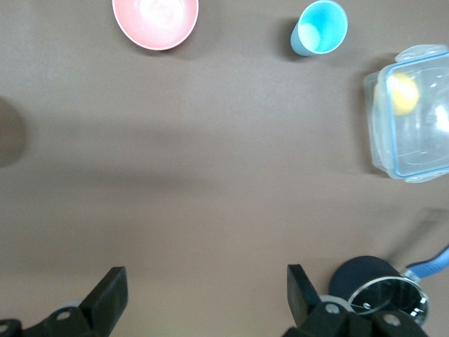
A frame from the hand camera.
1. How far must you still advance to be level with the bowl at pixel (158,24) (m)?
0.341 meters
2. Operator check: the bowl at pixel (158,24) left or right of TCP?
Left
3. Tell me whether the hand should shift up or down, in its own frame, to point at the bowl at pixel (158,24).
Up
